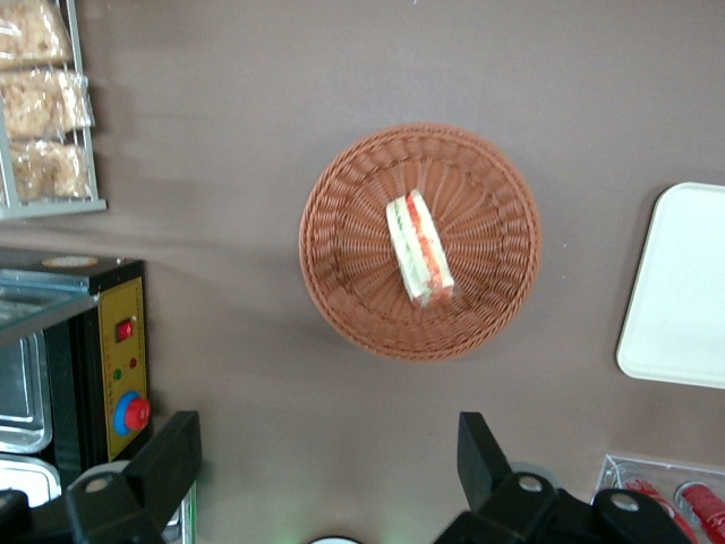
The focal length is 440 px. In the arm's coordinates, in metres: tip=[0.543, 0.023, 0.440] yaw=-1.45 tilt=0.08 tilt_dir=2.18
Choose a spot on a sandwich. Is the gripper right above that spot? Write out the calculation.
Sandwich: at (421, 245)
Going straight down, the gripper lands at: (377, 251)
Error right in the picture: about 0.053 m
Error up in the picture: about 0.019 m
Picture right, in the arm's axes = (cos(yaw), sin(yaw)) = (cos(-1.45), sin(-1.45)) = (0.121, -0.993)
Picture up, in the arm's axes = (-sin(yaw), cos(yaw)) = (0.993, 0.121)
Move = error right * picture right + error up * picture up = 0.053 * (0.121, -0.993) + 0.019 * (0.993, 0.121) = (0.025, -0.050) m
Target = tip + move = (0.543, 0.023) + (0.025, -0.050) = (0.568, -0.027) m
Length of the move = sqrt(0.025^2 + (-0.050)^2) = 0.056 m
Lined up (within 0.02 m)? 0.056 >= 0.02, so no
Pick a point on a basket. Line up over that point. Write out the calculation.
Basket: at (340, 285)
Going straight down, the gripper lands at: (377, 251)
Error right in the picture: about -0.050 m
Error up in the picture: about -0.044 m
Picture right, in the arm's axes = (cos(yaw), sin(yaw)) = (cos(-1.45), sin(-1.45)) = (0.121, -0.993)
Picture up, in the arm's axes = (-sin(yaw), cos(yaw)) = (0.993, 0.121)
Move = error right * picture right + error up * picture up = -0.050 * (0.121, -0.993) + (-0.044) * (0.993, 0.121) = (-0.050, 0.044) m
Target = tip + move = (0.543, 0.023) + (-0.050, 0.044) = (0.493, 0.067) m
Length of the move = sqrt((-0.050)^2 + 0.044^2) = 0.067 m
Lined up to begin with (within 0.02 m)? 0.067 >= 0.02, so no
